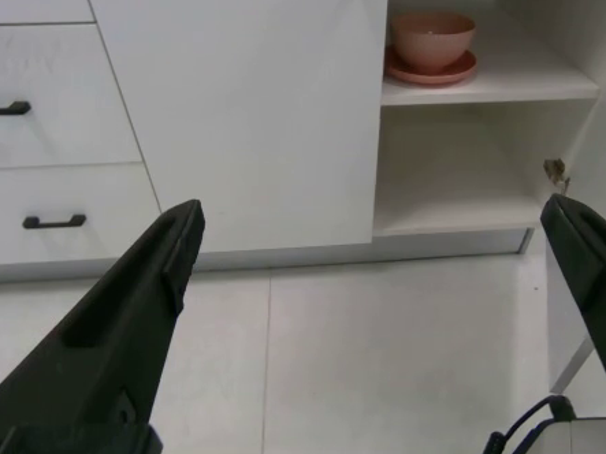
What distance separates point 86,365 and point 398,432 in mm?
711

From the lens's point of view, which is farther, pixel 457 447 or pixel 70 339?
pixel 457 447

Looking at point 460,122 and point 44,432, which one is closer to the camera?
point 44,432

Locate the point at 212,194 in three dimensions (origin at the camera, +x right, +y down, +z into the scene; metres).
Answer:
(-0.150, -0.054, 0.777)

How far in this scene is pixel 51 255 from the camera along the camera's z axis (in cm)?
86.2

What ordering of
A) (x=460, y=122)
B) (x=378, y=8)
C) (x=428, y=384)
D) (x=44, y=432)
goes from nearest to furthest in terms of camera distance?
(x=44, y=432) < (x=378, y=8) < (x=428, y=384) < (x=460, y=122)

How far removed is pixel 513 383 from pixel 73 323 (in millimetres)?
799

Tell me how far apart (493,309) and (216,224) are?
545 mm

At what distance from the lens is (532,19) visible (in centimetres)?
83.2

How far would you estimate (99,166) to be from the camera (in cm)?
74.5

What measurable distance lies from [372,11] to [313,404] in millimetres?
602

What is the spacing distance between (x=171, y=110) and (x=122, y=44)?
10.3cm

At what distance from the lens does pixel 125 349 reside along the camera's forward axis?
8.4 cm

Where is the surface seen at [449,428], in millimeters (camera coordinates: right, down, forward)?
(236, 325, 688)

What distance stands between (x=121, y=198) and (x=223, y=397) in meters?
0.38

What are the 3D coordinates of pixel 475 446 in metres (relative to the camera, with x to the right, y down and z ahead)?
(0.270, 0.344, 0.663)

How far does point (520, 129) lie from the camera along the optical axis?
898 mm

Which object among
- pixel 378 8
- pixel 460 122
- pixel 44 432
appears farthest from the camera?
pixel 460 122

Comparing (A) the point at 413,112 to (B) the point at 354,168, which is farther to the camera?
(A) the point at 413,112

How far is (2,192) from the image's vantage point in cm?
77.6

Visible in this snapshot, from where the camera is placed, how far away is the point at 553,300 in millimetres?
811

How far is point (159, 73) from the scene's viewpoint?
65.0 centimetres

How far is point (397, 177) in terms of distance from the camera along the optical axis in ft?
3.00
